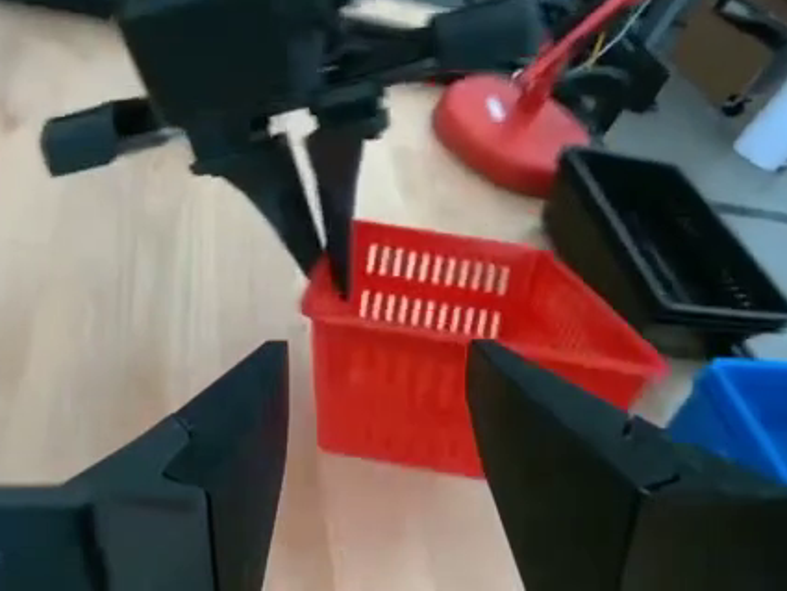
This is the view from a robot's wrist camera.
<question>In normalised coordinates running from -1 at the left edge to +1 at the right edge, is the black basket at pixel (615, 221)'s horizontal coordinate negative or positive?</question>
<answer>positive</answer>
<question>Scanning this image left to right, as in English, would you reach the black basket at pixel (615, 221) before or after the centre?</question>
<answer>after</answer>
